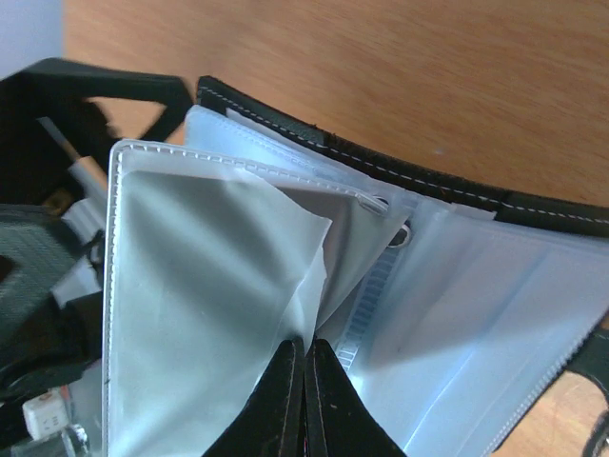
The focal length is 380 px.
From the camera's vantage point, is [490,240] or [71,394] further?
[71,394]

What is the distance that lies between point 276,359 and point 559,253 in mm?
107

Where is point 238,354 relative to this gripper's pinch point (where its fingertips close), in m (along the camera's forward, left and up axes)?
(0.006, 0.018, -0.001)

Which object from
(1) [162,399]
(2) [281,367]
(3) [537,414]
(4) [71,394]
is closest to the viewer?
(2) [281,367]

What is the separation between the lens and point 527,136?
143 mm

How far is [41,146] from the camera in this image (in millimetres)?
175

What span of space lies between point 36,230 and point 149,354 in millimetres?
42

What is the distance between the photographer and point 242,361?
4.00 inches

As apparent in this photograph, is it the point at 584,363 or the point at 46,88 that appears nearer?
the point at 584,363

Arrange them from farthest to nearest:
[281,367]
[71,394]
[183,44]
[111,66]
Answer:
[71,394] > [111,66] > [183,44] > [281,367]

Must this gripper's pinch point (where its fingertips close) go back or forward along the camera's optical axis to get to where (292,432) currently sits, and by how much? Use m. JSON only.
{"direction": "back", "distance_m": 0.036}

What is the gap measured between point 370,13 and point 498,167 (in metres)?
0.094

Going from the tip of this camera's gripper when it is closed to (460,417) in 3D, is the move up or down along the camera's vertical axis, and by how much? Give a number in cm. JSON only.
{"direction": "down", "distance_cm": 4.3}

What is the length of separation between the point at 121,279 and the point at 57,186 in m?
0.125

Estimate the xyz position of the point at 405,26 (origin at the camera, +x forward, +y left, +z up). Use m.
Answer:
(0.167, -0.047, 0.089)

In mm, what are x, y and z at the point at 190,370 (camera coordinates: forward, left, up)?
(101, 30, -39)

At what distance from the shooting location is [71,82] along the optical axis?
0.161m

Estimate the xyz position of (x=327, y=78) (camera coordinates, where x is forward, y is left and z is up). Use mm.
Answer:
(199, -14, 78)

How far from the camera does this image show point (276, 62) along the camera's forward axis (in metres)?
0.221

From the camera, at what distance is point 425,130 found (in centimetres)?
16.9

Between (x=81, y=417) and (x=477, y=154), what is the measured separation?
0.781 m

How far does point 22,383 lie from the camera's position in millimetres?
292

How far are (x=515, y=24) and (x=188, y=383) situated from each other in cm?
16.7

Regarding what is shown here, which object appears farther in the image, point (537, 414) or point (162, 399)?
point (537, 414)

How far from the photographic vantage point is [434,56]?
16.1 cm

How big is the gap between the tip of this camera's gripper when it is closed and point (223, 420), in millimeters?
35

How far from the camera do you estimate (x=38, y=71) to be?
161 millimetres
